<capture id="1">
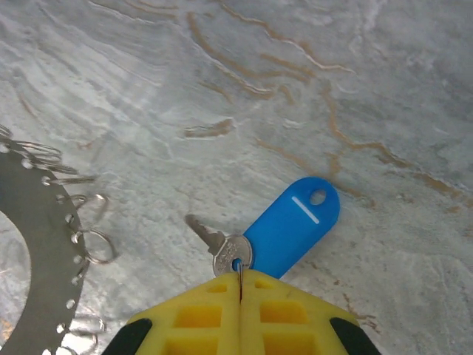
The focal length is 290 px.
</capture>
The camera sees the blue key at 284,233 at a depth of 10.1 centimeters.
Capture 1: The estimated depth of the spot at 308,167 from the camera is 10.4 centimeters.
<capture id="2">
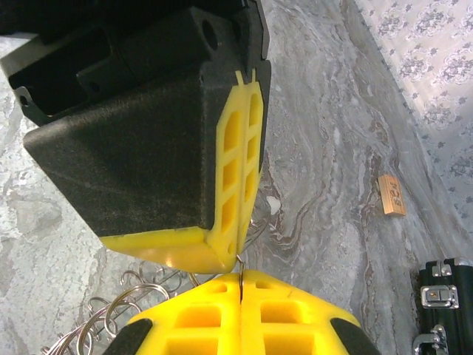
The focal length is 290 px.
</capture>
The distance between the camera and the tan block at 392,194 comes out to 41.8 centimeters.
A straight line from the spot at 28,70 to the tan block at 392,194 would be 44.7 centimeters long.
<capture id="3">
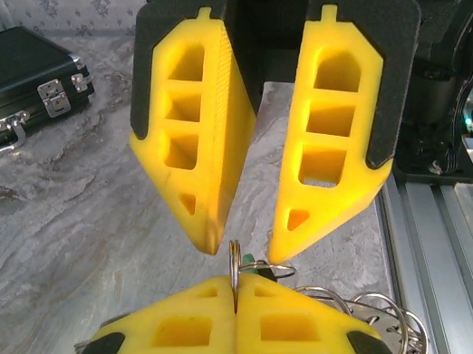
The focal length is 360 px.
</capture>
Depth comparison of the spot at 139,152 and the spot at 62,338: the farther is the spot at 62,338.
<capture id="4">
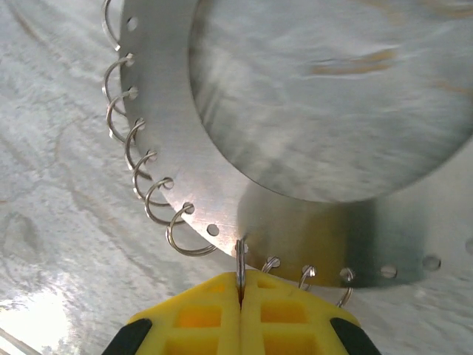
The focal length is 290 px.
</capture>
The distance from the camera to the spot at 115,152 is 12.2 centimeters.
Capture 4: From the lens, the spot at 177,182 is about 11.0 centimeters away.
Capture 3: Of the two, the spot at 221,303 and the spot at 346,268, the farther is the spot at 346,268.
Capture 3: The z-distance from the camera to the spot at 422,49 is 29.9 centimeters.
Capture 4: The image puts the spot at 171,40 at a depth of 10.1 centimeters.
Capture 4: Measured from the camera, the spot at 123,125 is 11.8 centimeters away.
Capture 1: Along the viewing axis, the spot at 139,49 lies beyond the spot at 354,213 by 3.7 centimeters.
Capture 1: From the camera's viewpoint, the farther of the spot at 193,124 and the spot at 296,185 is the spot at 193,124.
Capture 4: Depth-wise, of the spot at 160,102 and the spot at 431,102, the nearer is the spot at 431,102.
